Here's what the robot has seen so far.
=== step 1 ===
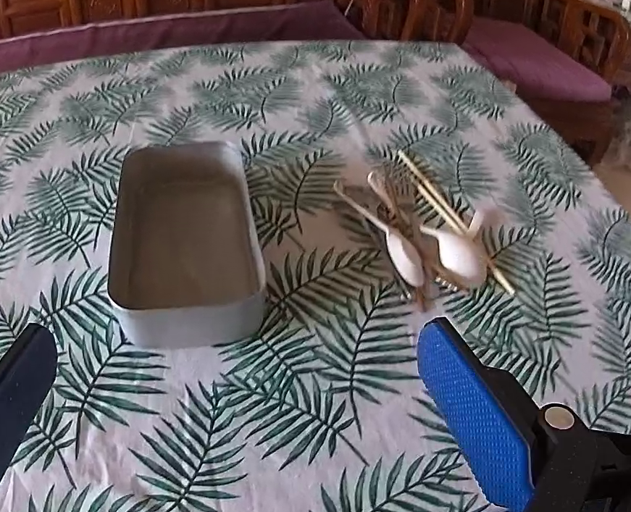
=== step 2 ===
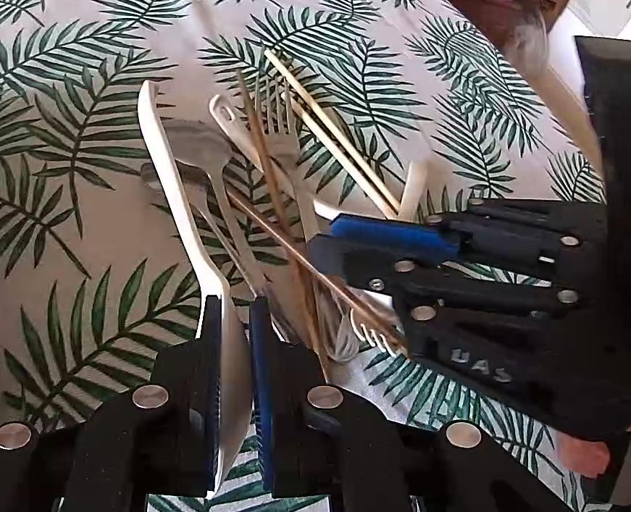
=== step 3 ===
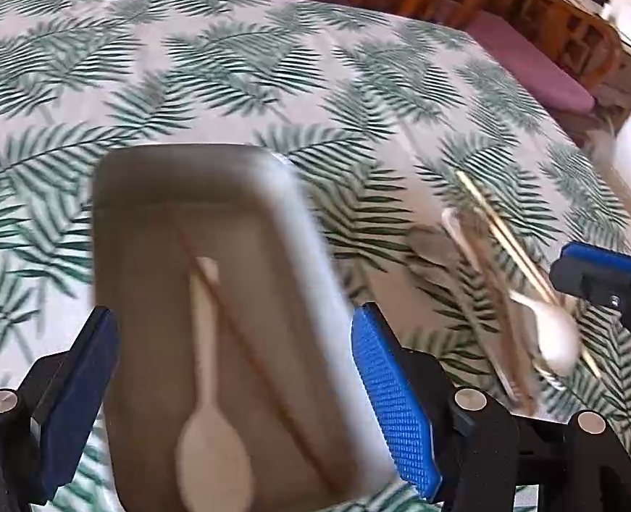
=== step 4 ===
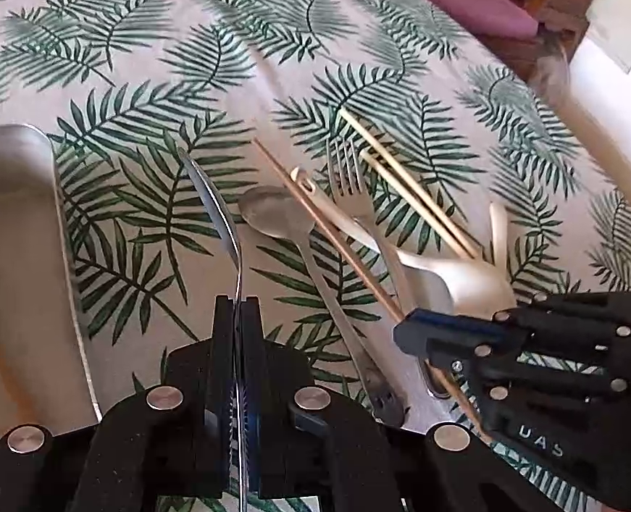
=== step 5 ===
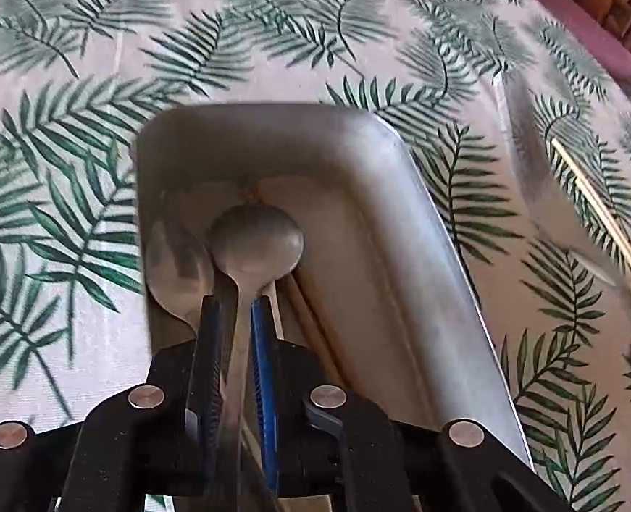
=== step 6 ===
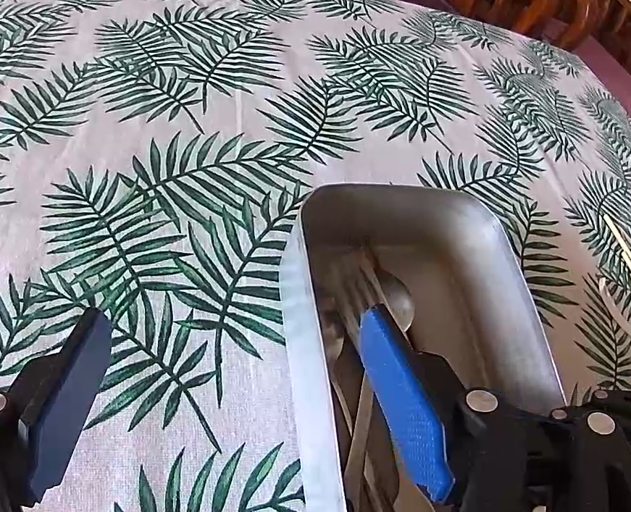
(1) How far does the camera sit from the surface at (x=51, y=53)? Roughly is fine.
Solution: about 31 cm
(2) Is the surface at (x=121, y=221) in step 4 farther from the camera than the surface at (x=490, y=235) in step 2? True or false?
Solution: true
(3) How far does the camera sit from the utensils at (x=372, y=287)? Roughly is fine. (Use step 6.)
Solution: about 26 cm
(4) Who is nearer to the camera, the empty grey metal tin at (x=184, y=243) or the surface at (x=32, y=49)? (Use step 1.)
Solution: the empty grey metal tin at (x=184, y=243)
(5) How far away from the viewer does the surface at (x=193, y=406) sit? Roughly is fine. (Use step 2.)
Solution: about 8 cm
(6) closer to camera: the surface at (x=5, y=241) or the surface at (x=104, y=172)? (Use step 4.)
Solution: the surface at (x=5, y=241)
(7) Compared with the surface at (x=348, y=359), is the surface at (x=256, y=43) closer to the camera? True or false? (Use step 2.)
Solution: false
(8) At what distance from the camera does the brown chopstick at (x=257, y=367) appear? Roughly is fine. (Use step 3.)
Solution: about 24 cm
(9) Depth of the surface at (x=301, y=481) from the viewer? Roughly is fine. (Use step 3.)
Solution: about 21 cm
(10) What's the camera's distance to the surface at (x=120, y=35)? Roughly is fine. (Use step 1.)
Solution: about 104 cm
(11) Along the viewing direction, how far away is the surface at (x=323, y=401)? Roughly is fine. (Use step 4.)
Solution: about 8 cm
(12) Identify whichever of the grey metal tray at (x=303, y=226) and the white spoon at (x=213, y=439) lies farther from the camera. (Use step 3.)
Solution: the grey metal tray
